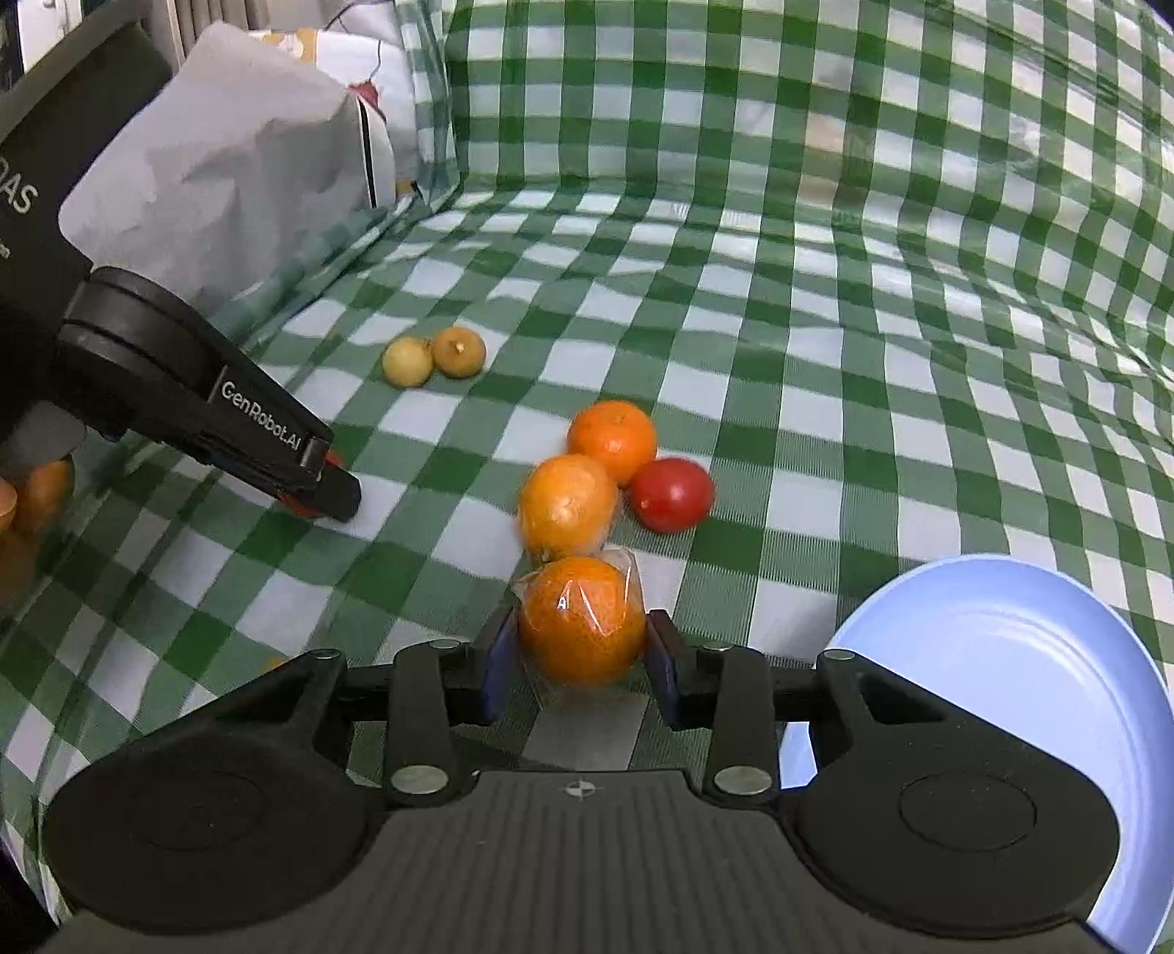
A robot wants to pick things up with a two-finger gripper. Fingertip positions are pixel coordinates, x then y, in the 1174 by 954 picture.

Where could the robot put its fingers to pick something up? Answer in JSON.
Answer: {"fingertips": [[371, 371], [500, 357]]}

